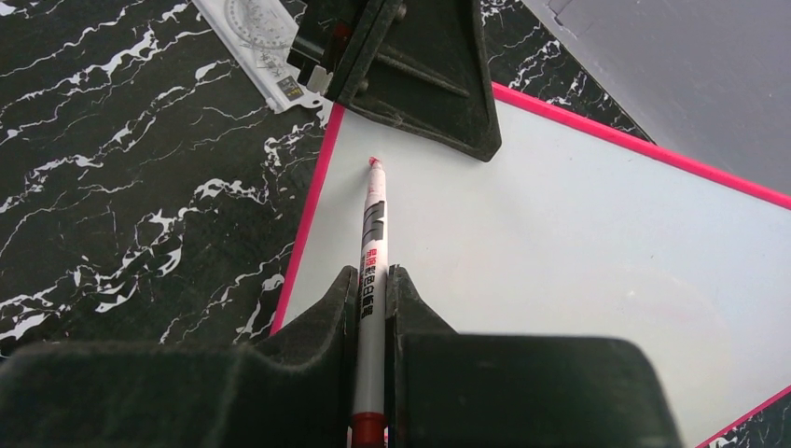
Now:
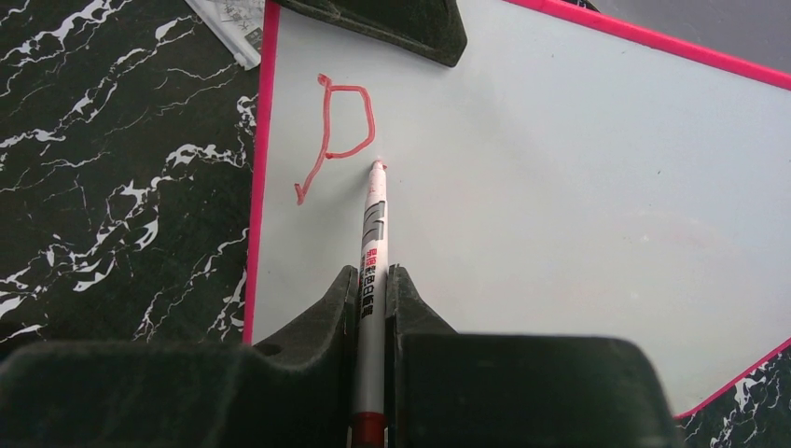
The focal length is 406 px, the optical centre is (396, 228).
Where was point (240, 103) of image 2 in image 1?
[267, 143]
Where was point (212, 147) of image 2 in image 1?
[238, 183]
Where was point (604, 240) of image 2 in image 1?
[599, 306]
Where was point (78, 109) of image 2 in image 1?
[118, 139]
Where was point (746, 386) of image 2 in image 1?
[719, 445]
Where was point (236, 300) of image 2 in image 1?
[248, 330]
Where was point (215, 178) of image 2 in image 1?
[238, 213]
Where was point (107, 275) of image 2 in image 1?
[129, 299]
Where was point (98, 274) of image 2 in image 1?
[120, 297]
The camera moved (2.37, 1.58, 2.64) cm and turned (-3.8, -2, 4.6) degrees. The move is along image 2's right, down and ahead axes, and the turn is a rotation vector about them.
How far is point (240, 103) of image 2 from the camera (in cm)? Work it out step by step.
Same point in image 1: (267, 143)
Lens distortion: small
Without the rotation = (267, 143) rotated by (3.8, 2, -4.6) degrees = (273, 126)
Shift in x = 273 - 240 = 33 px
Pixels from centre = 273 - 396 = -123 px
Depth = (focal length * move right - pixels from centre * move ahead) / shift = (406 * 2.37 - (-123) * 2.64) / 33 = (962.22 - (-324.72)) / 33 = 1286.94 / 33 = 39.0 cm
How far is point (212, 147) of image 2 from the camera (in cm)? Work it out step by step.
Same point in image 1: (238, 183)
Lens distortion: small
Without the rotation = (238, 183) rotated by (3.8, 2, -4.6) degrees = (249, 169)
Shift in x = 249 - 212 = 37 px
Pixels from centre = 249 - 396 = -147 px
Depth = (focal length * move right - pixels from centre * move ahead) / shift = (406 * 2.37 - (-147) * 2.64) / 37 = (962.22 - (-388.08)) / 37 = 1350.3 / 37 = 36.5 cm
